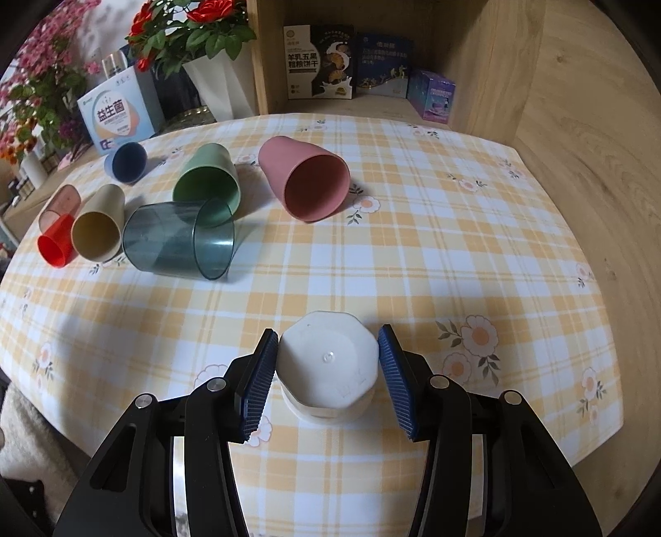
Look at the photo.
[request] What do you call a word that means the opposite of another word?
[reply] A word with the opposite meaning is called an antonym.
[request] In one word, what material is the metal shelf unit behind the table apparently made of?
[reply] Wood
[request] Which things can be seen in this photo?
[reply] There are several colourful cups, a white upside-down cup, a checked tablecloth, flowers, a white vase, some boxes and a black gripper.
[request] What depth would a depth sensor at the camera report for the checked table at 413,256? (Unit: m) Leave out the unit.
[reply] 0.231
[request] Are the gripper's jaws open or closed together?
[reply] Open, around an object
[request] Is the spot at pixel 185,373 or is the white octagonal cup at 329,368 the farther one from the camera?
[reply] spot at pixel 185,373
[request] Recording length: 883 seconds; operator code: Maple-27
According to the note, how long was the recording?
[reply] The recording was 883 seconds long.
